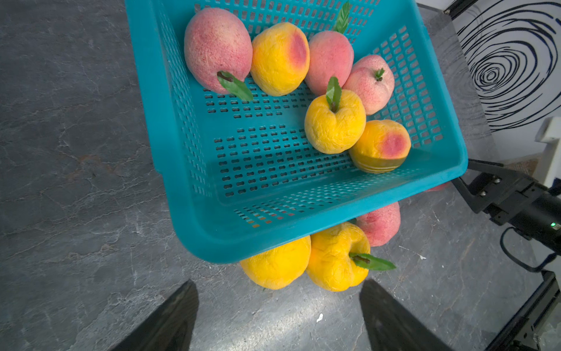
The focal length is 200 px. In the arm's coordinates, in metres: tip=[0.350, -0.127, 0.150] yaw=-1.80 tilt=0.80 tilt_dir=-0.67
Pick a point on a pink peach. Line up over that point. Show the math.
Pink peach: pixel (219, 49)
Where the gripper would land: (229, 254)
Gap right in the picture ≈ -0.031 m
Gap up in the picture ≈ 0.184 m
Picture right, in the arm's axes = (cos(yaw), sin(yaw)) = (cos(-1.80), sin(-1.80)) = (-0.227, -0.974)
Picture up, in the arm's axes = (-sin(yaw), cos(yaw)) = (0.974, -0.227)
Move = gap right × picture right + gap up × picture up = -0.031 × (-0.227, -0.974) + 0.184 × (0.974, -0.227) = (0.186, -0.012) m
Goal = tip + move = (0.350, -0.127) + (0.186, -0.012) = (0.536, -0.139) m
Distance to move = √(0.186² + (-0.012)²) = 0.186 m
Lined up already (within 0.02 m)? 0.186 ≥ 0.02, so no
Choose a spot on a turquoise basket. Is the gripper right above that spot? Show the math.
Turquoise basket: pixel (256, 190)
Where the gripper would land: (229, 254)
Gap right in the picture ≈ 0.029 m
Gap up in the picture ≈ 0.069 m
Picture right, in the arm's axes = (cos(yaw), sin(yaw)) = (cos(-1.80), sin(-1.80)) = (-0.227, -0.974)
Picture up, in the arm's axes = (-sin(yaw), cos(yaw)) = (0.974, -0.227)
Move = gap right × picture right + gap up × picture up = 0.029 × (-0.227, -0.974) + 0.069 × (0.974, -0.227) = (0.061, -0.044) m
Goal = tip + move = (0.350, -0.127) + (0.061, -0.044) = (0.411, -0.171) m
Distance to move = √(0.061² + (-0.044)²) = 0.075 m
Lined up (within 0.02 m)? 0.075 ≥ 0.02, so no
